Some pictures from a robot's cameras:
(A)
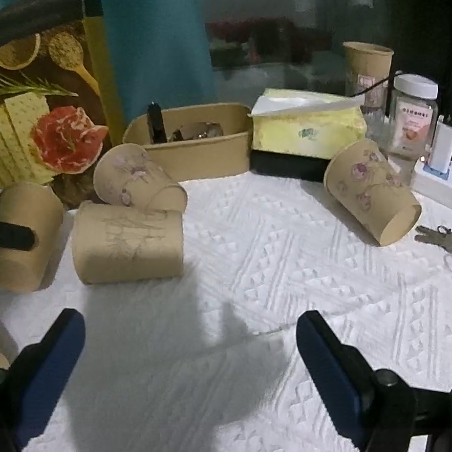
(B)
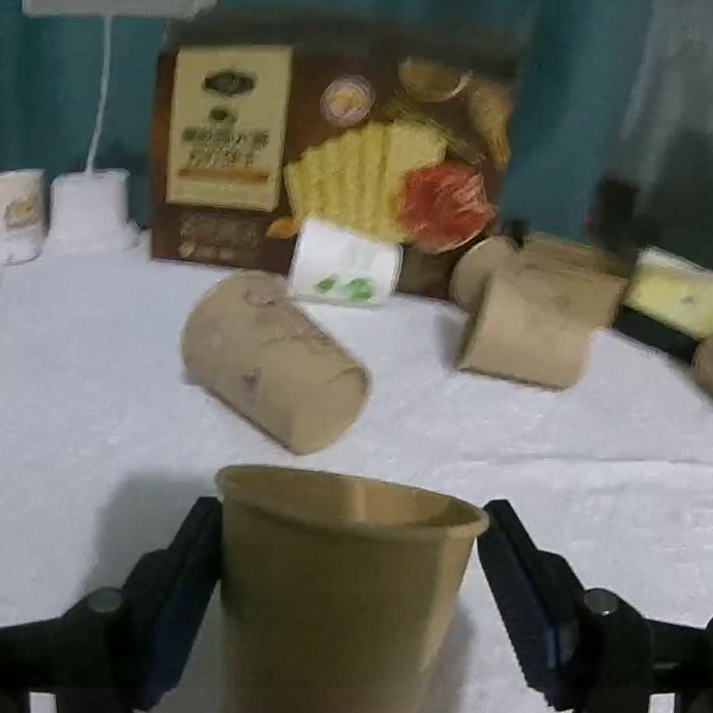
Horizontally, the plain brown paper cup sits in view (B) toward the left.
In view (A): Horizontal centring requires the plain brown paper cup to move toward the right.
